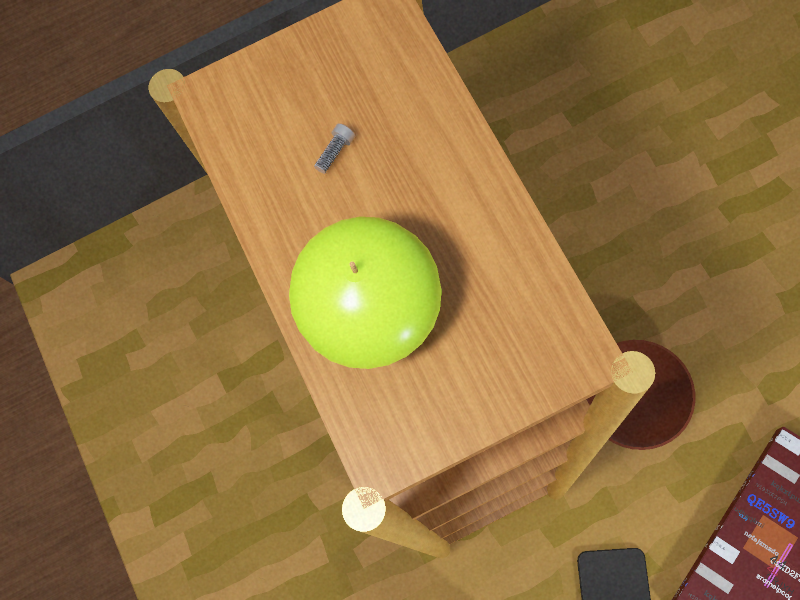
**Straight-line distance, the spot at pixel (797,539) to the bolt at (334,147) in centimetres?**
79.2

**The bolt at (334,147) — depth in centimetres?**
51.7

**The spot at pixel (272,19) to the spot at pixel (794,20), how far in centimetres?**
70.0

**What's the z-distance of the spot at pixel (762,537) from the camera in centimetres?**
104.8

